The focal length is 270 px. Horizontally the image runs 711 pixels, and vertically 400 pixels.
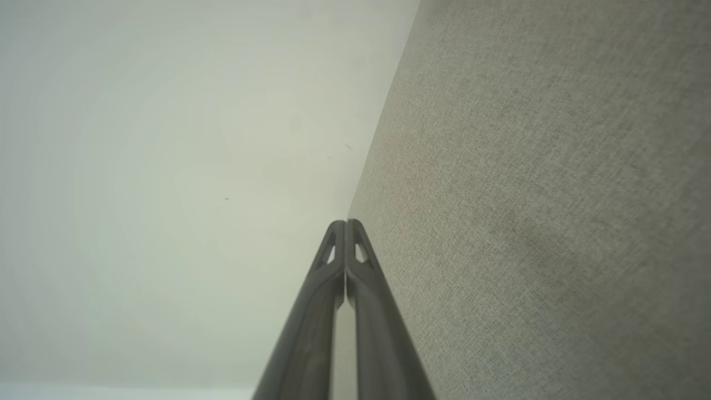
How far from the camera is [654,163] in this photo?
0.098 m

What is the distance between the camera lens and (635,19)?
11.0 centimetres

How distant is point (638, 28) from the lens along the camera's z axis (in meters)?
0.108

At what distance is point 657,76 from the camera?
0.328 feet

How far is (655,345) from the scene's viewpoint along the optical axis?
0.291ft

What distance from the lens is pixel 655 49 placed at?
0.334ft

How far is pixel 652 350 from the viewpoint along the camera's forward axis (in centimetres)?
8.9
